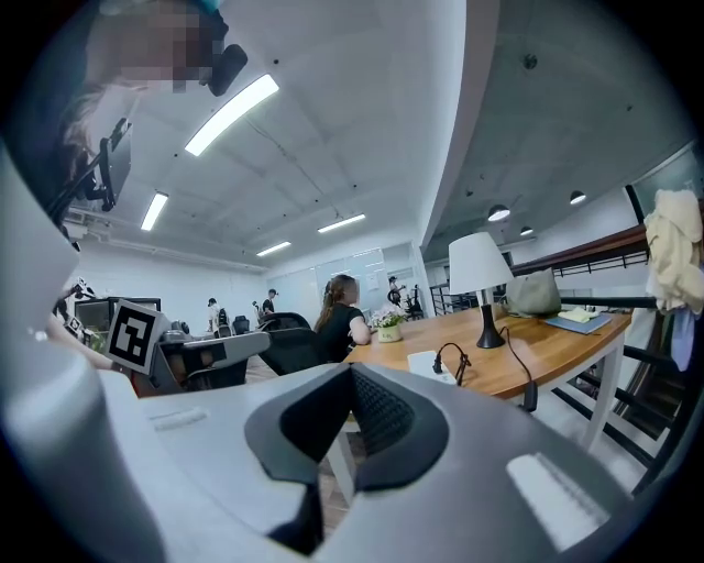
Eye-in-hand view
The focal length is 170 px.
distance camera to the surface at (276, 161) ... 99 inches
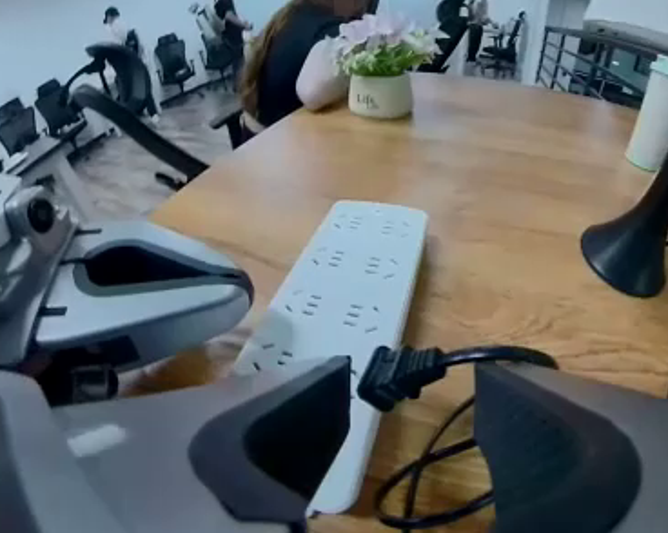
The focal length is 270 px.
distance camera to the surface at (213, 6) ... 122 inches
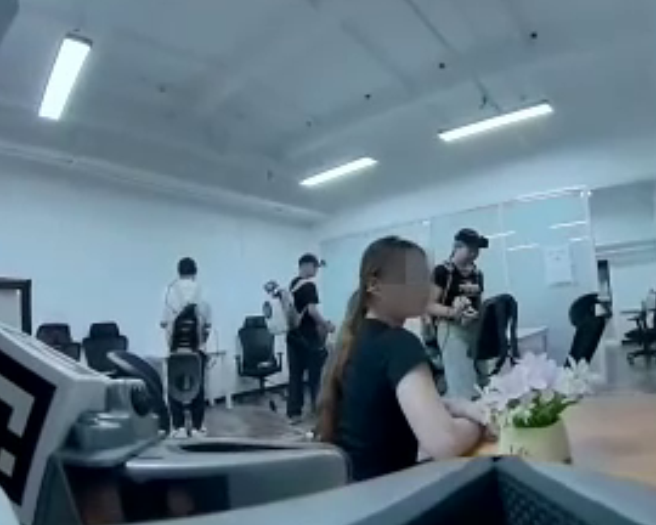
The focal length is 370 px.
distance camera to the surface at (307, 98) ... 176 inches
